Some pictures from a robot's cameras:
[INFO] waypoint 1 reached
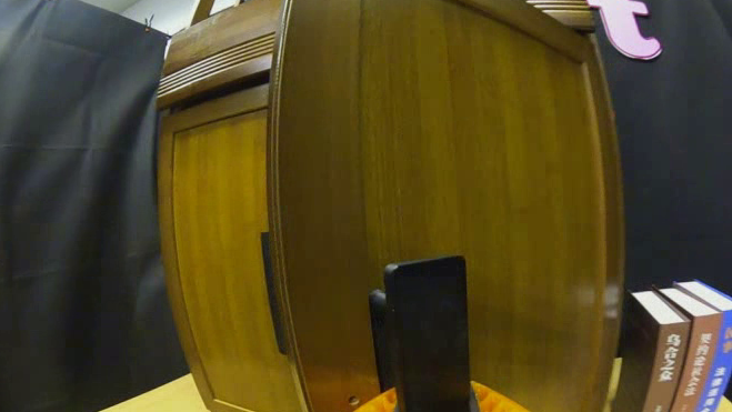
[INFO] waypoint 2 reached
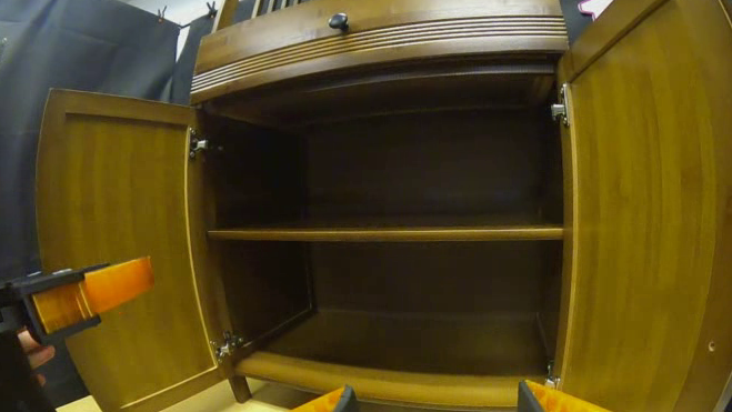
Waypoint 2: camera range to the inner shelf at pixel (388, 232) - 18.5 inches
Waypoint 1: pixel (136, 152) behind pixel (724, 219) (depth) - 21.2 inches
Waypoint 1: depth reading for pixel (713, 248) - 22.7 inches
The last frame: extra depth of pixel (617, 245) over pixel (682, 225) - 4.0 inches
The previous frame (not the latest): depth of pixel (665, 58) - 24.6 inches
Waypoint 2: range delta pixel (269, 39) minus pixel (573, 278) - 5.6 inches
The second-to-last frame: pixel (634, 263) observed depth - 26.4 inches
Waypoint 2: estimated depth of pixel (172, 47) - 50.2 inches
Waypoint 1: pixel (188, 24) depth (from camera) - 20.5 inches
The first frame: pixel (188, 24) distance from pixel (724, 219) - 52.2 inches
